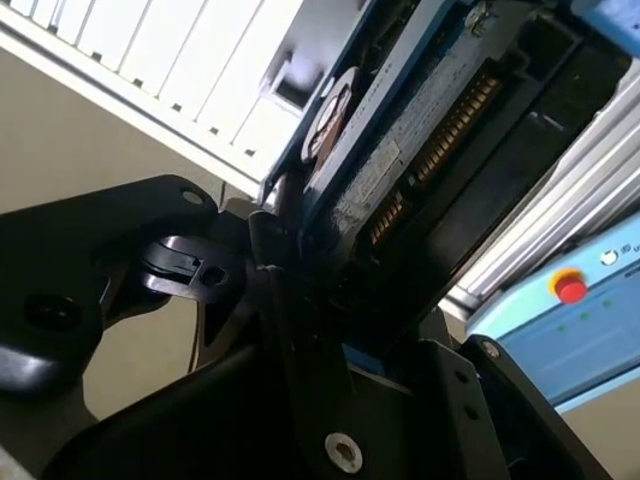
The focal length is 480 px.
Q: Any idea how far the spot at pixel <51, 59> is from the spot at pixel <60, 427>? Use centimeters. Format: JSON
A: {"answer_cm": 46.5}
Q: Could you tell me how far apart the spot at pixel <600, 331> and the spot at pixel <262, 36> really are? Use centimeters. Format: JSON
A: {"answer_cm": 49.1}
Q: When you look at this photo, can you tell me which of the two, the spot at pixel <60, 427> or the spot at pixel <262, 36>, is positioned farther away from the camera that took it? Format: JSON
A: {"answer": "spot at pixel <262, 36>"}
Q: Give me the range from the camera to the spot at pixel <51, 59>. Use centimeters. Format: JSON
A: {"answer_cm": 42.9}
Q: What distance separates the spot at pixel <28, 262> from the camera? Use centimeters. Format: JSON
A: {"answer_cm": 6.9}
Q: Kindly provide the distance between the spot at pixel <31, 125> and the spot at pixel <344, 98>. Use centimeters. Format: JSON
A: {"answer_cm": 139.9}
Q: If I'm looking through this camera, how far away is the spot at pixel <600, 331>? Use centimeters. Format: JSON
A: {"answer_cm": 55.0}
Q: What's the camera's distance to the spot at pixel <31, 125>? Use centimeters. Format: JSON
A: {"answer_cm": 127.7}
